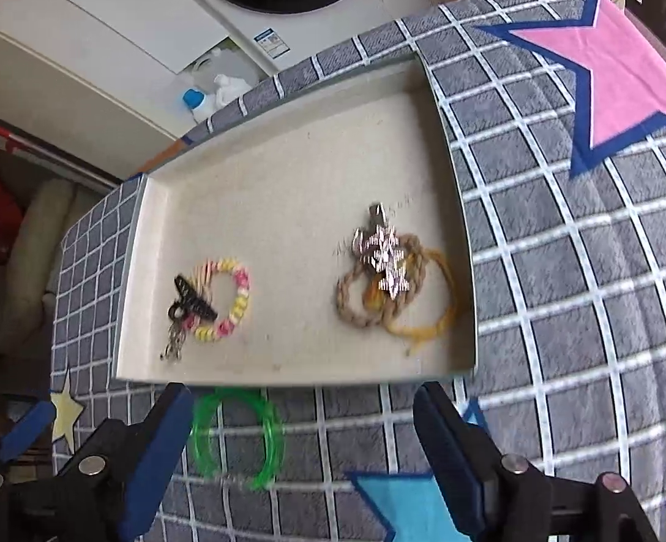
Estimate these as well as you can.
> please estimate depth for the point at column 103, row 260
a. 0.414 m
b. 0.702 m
a. 0.414 m
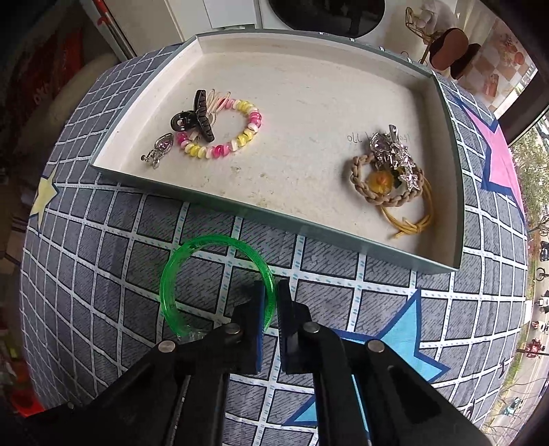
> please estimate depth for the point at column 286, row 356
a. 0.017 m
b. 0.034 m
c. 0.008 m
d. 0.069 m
d. 0.069 m
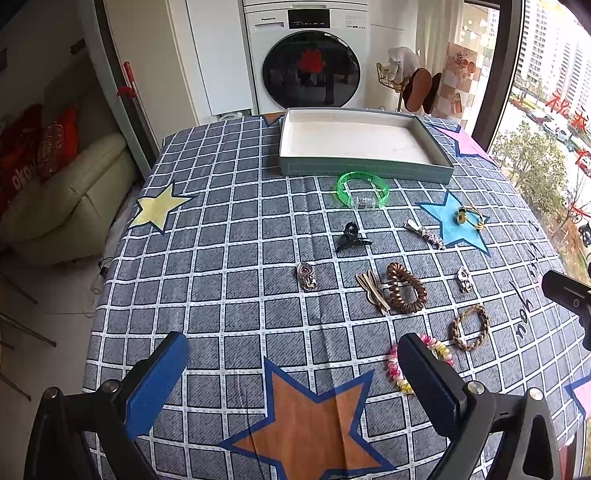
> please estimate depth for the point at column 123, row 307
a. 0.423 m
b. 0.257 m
b. 0.257 m
